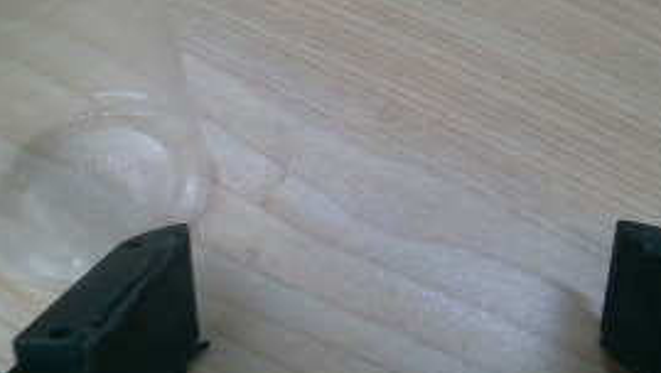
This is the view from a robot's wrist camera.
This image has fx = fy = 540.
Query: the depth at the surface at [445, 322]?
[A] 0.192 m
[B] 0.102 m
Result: [B] 0.102 m
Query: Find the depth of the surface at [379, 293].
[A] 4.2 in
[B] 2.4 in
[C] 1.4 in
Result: [A] 4.2 in
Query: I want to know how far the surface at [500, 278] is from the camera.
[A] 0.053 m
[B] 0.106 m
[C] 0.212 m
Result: [B] 0.106 m
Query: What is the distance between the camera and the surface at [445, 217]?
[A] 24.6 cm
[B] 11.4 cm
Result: [B] 11.4 cm
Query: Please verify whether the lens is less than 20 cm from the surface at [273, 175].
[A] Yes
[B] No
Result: [A] Yes
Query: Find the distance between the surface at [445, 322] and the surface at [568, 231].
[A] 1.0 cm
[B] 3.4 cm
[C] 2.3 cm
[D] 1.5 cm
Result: [B] 3.4 cm
